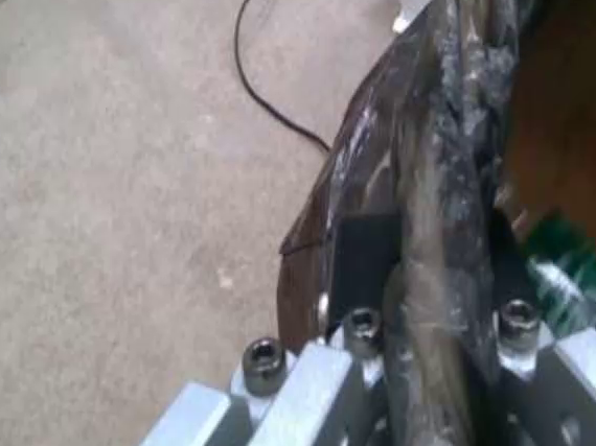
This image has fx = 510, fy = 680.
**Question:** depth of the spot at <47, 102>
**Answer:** 38.2 inches

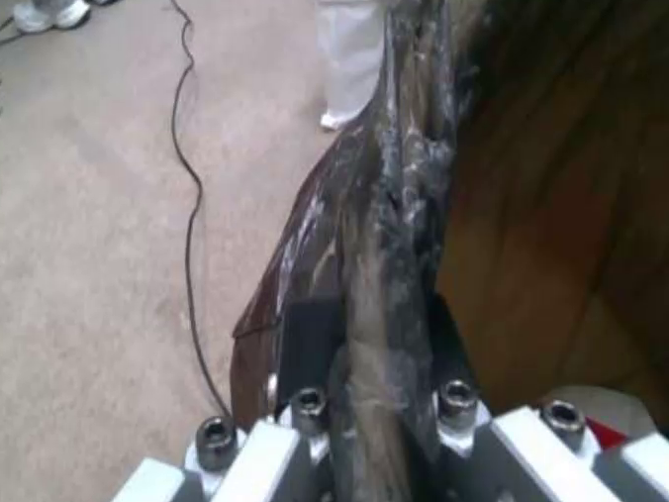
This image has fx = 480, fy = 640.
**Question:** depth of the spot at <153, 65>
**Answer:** 53.4 inches

